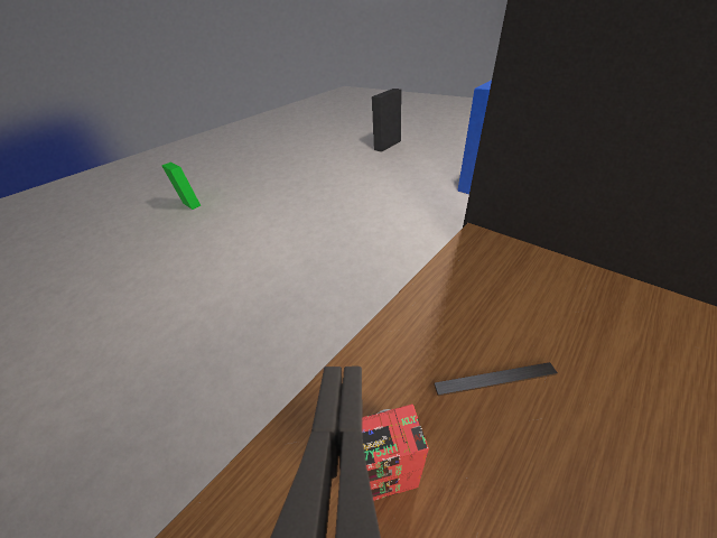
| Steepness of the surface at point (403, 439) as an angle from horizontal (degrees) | 0 |
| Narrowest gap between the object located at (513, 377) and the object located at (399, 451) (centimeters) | 9.1 |
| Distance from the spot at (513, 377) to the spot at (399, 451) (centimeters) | 28.1 |
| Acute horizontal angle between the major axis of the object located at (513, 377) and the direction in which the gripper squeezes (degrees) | 8 |
